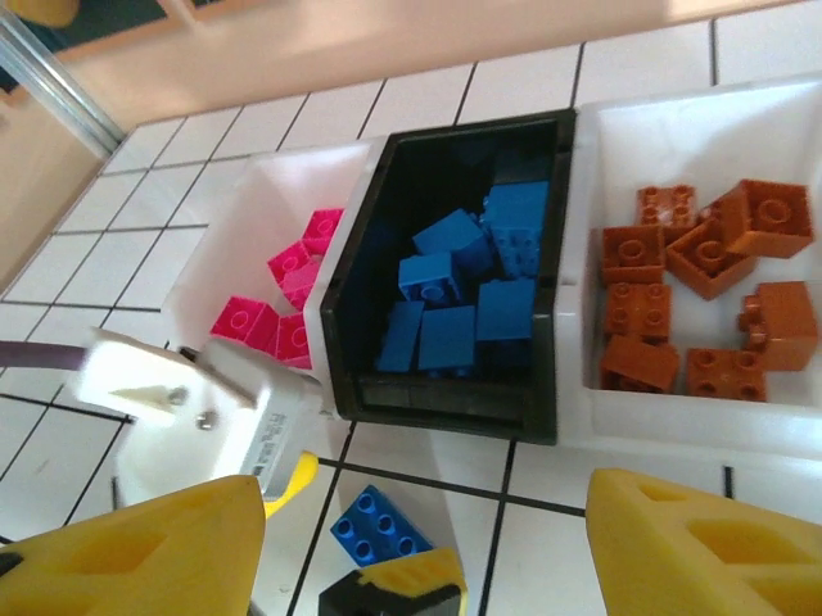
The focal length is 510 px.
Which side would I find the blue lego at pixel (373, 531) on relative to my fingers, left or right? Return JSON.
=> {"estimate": "left"}
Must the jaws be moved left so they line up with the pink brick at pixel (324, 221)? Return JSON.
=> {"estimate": true}
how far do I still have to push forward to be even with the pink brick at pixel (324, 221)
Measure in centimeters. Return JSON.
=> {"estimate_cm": 31.9}
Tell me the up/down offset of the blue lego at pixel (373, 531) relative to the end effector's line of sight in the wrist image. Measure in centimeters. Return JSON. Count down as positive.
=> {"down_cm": 13.9}
